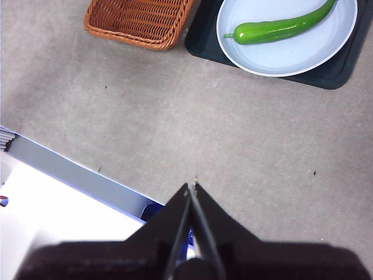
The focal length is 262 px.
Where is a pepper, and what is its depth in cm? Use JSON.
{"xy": [279, 28], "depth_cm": 39.5}
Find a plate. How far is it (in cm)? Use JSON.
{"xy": [303, 55], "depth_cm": 40.0}
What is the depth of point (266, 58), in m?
0.418
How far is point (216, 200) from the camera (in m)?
0.390
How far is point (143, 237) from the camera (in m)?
0.081
